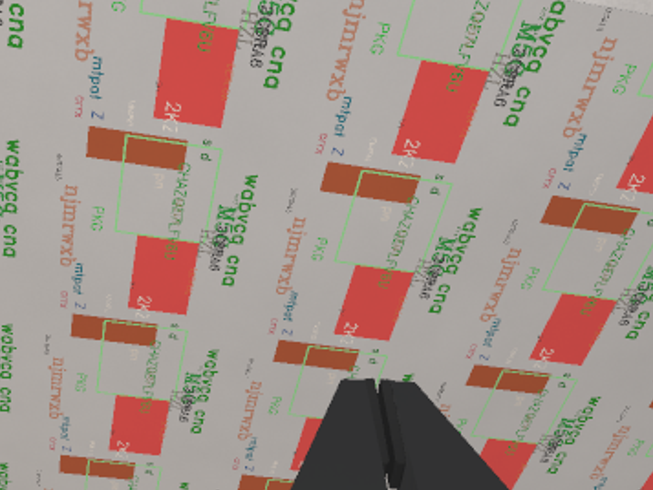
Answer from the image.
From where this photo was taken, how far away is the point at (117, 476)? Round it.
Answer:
29 cm
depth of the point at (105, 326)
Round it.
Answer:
25 cm
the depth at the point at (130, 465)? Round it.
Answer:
28 cm
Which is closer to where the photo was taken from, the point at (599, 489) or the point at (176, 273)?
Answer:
the point at (176, 273)
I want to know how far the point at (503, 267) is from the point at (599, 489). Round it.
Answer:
11 cm
